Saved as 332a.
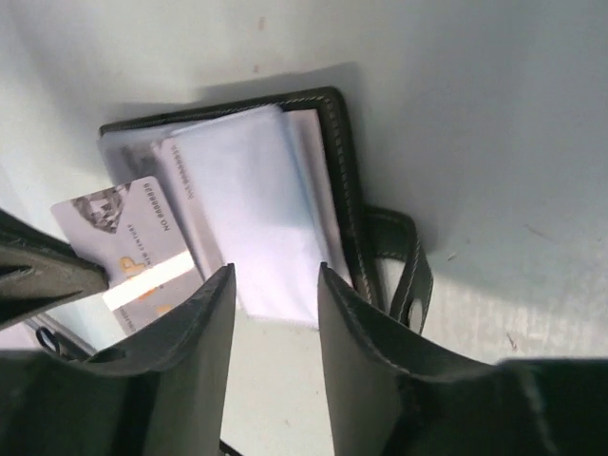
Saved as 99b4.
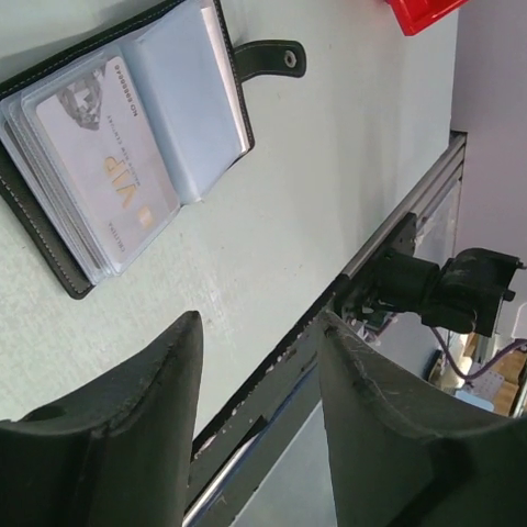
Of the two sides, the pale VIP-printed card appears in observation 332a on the left.
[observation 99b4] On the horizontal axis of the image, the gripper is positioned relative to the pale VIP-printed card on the right.
